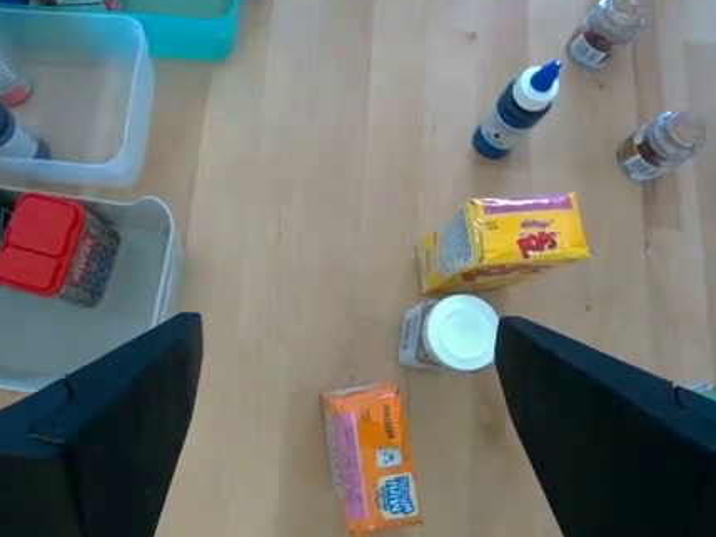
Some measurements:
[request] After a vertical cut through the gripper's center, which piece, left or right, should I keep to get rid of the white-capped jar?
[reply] left
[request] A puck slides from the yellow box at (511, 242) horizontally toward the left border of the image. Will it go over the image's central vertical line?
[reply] yes
